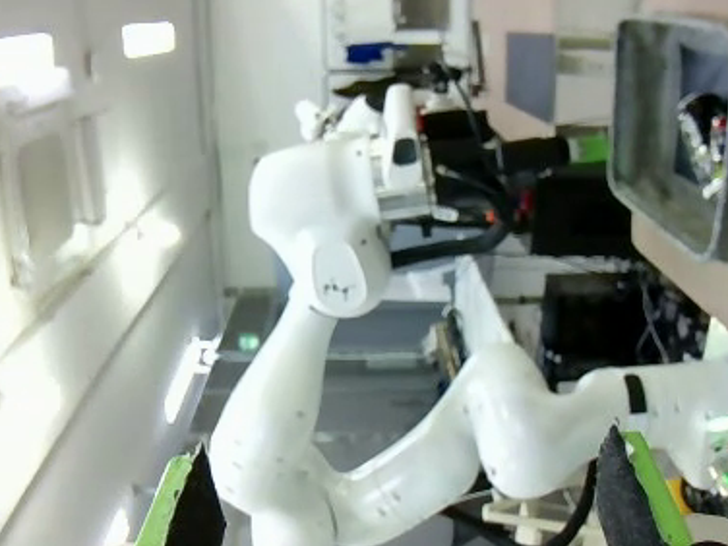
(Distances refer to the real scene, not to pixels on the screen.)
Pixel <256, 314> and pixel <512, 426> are 18.8 feet apart.
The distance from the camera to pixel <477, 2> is 8.8 feet.
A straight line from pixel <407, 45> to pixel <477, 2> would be 11.7 feet long.
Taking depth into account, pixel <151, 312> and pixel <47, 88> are 6.3 feet apart.
